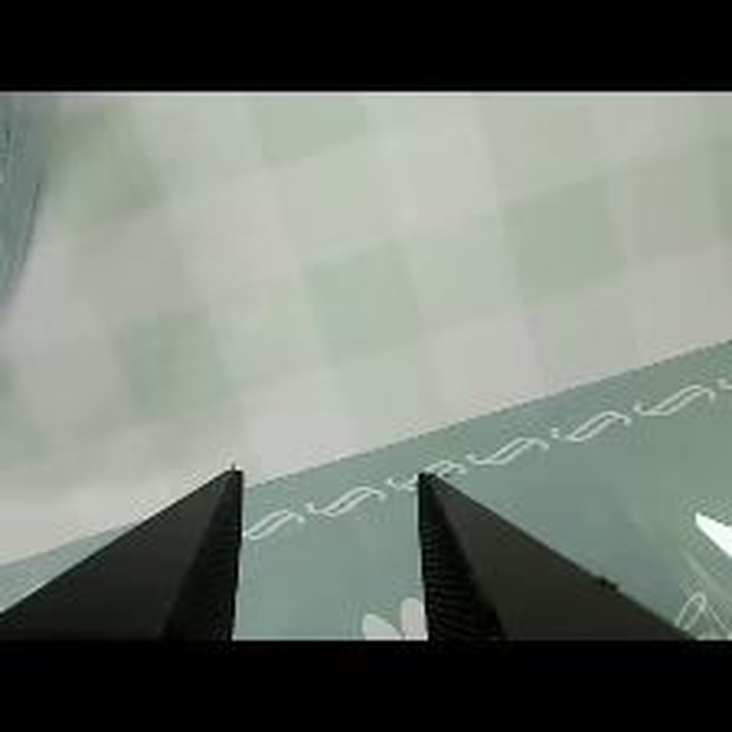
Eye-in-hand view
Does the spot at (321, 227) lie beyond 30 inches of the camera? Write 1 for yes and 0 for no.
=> 0
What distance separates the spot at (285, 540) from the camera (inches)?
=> It's 12.8 inches away.
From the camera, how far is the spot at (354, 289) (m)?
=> I'd estimate 0.296 metres.
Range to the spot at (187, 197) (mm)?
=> The spot at (187, 197) sits about 284 millimetres away.
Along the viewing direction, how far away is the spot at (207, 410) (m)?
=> Its depth is about 0.308 metres.
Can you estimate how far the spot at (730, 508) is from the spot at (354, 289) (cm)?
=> I'd say 18.3 centimetres.
